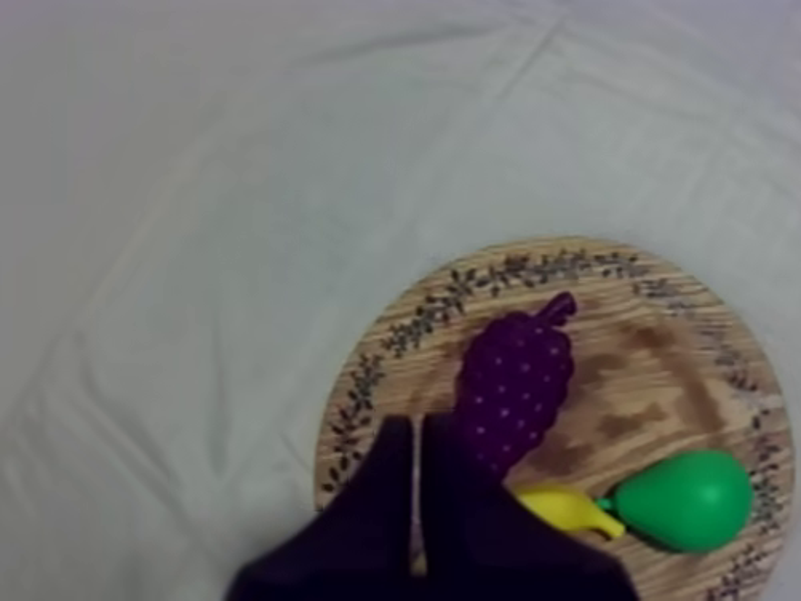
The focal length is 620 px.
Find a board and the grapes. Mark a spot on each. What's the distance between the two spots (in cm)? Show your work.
Board: at (694, 344), depth ≈ 38.5 cm
Grapes: at (515, 384), depth ≈ 36.0 cm
Gap in the image plane ≈ 13.3 cm
Depth gap = 38.5 - 36.0 = 2.5 cm
Straight-line distance = √(gap in the image plane² + depth gap²) = √(13.3² + 2.5²) = 13.5 cm
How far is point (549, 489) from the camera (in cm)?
36.2
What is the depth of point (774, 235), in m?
0.40
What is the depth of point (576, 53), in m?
0.47
